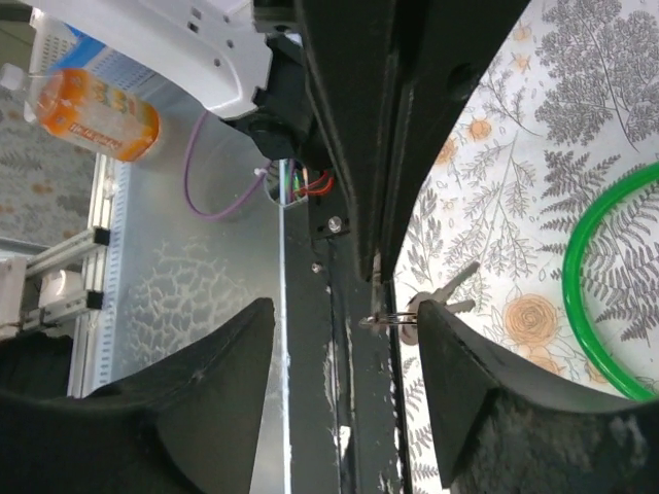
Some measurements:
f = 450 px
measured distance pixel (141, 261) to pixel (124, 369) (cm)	15.7
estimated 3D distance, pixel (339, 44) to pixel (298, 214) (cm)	40.9
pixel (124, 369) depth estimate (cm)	63.9
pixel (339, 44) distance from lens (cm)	9.6
